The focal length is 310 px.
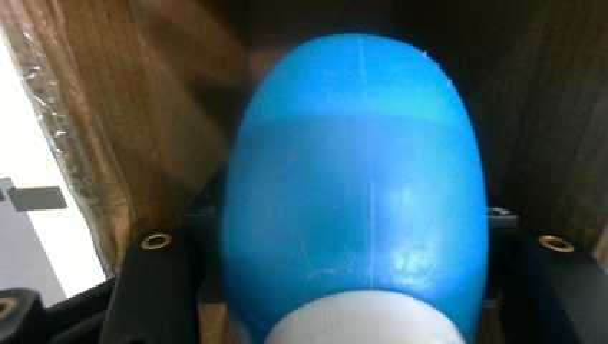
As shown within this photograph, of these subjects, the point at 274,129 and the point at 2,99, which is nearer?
the point at 274,129

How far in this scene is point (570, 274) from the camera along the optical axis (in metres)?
0.060

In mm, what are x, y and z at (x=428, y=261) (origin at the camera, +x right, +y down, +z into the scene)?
(24, 18, 61)

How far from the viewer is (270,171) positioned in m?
0.067

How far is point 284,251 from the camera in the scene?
0.207 ft

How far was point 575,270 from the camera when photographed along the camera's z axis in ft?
0.199

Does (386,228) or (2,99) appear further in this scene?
(2,99)

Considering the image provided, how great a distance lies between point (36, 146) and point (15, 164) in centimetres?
2.6

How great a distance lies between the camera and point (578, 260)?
63mm

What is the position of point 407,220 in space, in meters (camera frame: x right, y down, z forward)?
(0.020, 0.009, 0.061)

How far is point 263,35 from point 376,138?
6.34 inches

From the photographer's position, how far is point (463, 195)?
6.6cm

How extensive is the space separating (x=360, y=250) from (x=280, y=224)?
0.055 ft

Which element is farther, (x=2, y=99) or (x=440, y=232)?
(x=2, y=99)

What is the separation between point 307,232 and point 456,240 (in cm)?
3.1

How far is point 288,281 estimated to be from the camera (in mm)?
62

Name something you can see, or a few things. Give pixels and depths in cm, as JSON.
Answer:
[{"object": "blue bottle", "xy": [356, 194], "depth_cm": 6.1}, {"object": "white cap", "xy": [363, 321], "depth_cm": 5.2}]

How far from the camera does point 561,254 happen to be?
0.211 feet
